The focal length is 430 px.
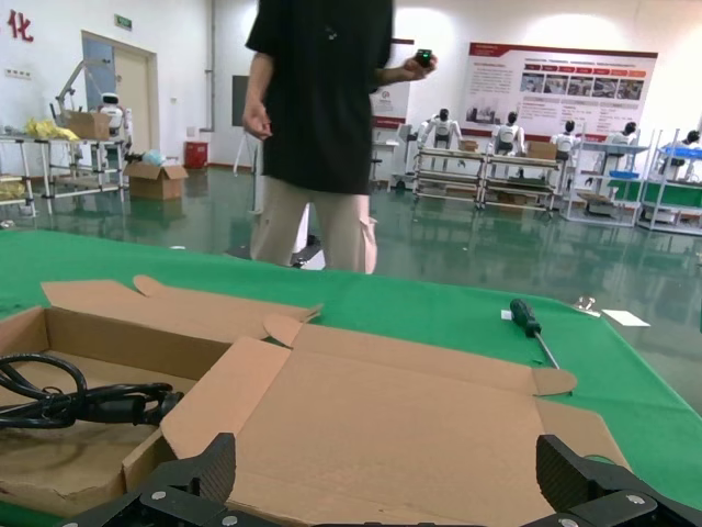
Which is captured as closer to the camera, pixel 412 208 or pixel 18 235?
pixel 18 235

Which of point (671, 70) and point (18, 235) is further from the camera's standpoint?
point (671, 70)

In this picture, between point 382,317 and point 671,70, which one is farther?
point 671,70

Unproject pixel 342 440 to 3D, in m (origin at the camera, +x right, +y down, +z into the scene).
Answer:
(-0.008, 0.129, 0.317)

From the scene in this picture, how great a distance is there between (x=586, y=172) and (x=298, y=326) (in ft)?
20.184

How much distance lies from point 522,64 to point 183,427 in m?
6.921

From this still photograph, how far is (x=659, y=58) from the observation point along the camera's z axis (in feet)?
18.592

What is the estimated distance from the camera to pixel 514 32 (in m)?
5.960

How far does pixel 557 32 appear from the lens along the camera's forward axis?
585.4 centimetres

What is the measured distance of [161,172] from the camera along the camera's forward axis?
521.2 centimetres

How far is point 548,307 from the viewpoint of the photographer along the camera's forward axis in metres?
0.733

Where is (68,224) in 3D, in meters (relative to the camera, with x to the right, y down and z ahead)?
(-2.569, -0.375, 3.840)

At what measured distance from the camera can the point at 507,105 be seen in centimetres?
617.9

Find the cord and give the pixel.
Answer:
[77, 401]

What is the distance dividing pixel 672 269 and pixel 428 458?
4.644 metres

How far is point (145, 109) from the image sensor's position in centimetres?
609.5

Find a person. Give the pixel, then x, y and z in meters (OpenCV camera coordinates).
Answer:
(319, 121), at (-0.101, -0.434, 1.287)

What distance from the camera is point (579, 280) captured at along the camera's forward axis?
3.424 meters

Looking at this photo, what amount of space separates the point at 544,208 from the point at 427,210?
1699 mm
